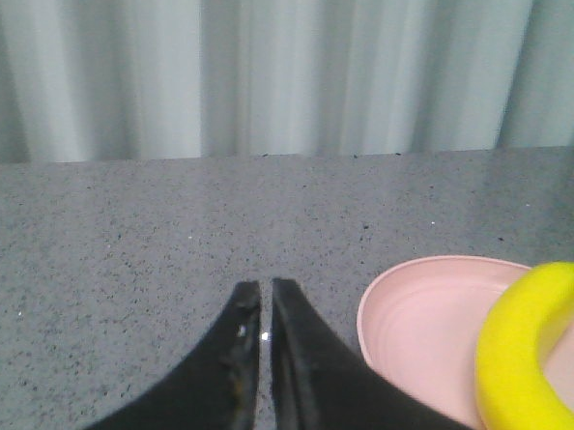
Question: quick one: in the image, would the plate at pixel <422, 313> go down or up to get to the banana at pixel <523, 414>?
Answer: down

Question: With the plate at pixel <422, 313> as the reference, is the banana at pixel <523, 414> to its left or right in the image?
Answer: right

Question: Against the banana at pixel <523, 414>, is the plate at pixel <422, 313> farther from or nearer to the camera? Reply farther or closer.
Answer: farther

